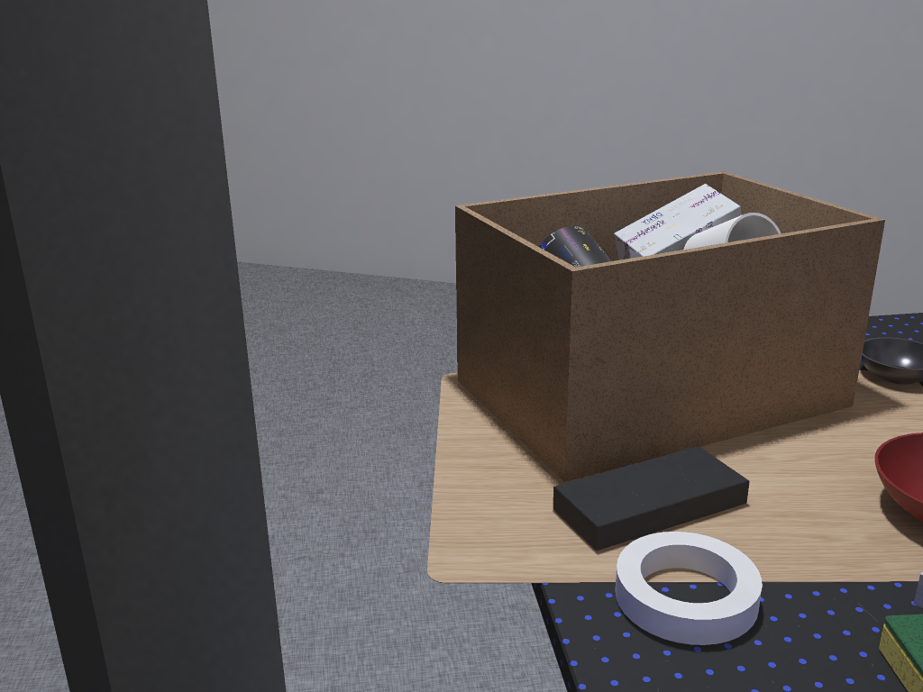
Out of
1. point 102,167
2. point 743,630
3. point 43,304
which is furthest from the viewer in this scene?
point 743,630

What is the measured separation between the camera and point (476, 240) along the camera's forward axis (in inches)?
39.68

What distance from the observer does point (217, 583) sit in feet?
2.747

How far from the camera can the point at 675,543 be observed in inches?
30.58

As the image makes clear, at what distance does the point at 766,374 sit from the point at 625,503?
0.255 m

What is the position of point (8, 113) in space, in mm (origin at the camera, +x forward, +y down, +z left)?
(377, -95, 185)

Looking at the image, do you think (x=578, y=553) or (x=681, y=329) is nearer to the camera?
(x=578, y=553)

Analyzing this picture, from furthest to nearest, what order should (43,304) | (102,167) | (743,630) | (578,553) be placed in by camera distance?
1. (578,553)
2. (743,630)
3. (102,167)
4. (43,304)

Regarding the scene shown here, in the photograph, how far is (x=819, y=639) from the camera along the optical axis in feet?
2.308

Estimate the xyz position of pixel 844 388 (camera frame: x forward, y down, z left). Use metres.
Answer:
(1.039, 0.048, -0.431)

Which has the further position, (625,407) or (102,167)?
(625,407)

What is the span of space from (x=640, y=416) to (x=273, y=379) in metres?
2.492

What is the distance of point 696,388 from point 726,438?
0.276 ft

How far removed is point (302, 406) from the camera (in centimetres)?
307.1

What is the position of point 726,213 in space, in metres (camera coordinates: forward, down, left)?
(1.053, -0.152, -0.303)

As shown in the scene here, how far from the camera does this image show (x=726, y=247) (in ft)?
2.926

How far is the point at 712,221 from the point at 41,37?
786mm

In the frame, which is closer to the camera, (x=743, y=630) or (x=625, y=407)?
(x=743, y=630)

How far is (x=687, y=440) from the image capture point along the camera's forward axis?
964 mm

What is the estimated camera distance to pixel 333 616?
2098 mm

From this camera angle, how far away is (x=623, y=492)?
0.847 m

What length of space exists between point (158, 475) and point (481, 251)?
483mm

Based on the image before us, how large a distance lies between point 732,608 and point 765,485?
23.3 centimetres
